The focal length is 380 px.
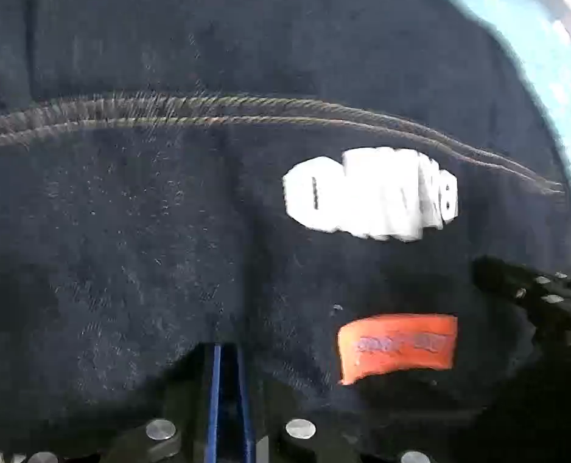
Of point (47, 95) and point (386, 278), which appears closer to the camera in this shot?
point (47, 95)

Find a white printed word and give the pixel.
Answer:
(369,203)

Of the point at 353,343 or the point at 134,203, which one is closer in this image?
the point at 134,203

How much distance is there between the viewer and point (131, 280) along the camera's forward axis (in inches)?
3.95

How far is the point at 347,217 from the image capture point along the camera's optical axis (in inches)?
5.33

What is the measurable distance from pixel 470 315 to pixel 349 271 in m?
0.074

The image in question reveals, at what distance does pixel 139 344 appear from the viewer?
97 millimetres

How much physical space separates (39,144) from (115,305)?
0.181 feet

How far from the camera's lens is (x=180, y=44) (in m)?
0.119

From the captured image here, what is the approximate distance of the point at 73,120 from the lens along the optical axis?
98 mm

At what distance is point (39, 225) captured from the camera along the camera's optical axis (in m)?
0.089

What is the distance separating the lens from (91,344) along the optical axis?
9.0 cm

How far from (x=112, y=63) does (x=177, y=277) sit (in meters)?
0.076

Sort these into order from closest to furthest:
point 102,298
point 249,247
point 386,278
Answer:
point 102,298 → point 249,247 → point 386,278

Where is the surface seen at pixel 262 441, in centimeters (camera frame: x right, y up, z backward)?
(-0.4, -4.6, -7.2)

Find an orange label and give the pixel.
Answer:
(397,344)

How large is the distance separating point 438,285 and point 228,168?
102 mm

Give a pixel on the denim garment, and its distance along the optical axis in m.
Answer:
(102, 238), 0.097 m

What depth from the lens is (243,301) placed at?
11.5 cm

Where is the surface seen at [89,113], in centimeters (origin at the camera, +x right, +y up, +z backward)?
(-5.9, 3.8, -10.1)
